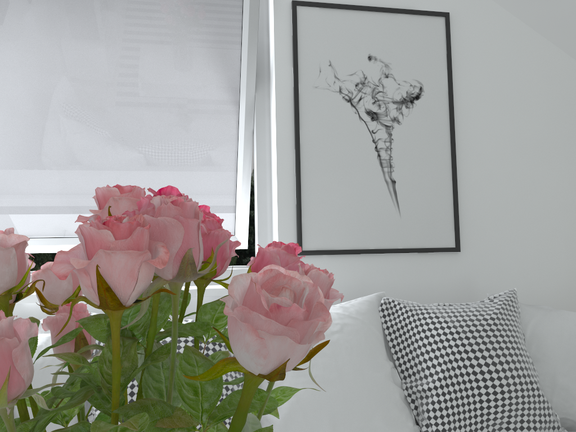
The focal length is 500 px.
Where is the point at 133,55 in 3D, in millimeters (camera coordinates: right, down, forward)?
(-640, -666, 2067)

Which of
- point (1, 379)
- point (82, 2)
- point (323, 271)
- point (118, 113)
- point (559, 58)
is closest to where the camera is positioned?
point (1, 379)

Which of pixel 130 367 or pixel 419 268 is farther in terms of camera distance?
pixel 419 268

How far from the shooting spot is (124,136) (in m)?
2.20

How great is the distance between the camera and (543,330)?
1.72 m

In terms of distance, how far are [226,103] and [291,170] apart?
1.49 feet

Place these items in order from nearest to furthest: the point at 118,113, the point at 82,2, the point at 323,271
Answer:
the point at 323,271
the point at 82,2
the point at 118,113

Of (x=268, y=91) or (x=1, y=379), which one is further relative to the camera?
(x=268, y=91)

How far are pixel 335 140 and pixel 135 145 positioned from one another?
891mm

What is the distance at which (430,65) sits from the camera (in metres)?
2.20

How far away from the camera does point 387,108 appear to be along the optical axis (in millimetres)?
2150

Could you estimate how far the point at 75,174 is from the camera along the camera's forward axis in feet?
7.35

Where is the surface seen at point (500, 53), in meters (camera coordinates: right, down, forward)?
(0.97, -0.75, 2.29)

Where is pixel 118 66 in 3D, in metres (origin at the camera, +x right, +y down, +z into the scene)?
(-0.70, -0.62, 2.07)

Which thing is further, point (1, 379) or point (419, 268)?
point (419, 268)

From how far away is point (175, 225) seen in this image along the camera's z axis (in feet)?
1.12

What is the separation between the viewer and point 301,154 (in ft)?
6.76

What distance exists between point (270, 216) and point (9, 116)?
1.17 metres

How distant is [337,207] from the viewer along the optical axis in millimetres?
2073

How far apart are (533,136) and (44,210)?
89.3 inches

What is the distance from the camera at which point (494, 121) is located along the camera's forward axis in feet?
7.40

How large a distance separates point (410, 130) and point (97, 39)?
1355mm

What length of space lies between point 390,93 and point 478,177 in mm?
548
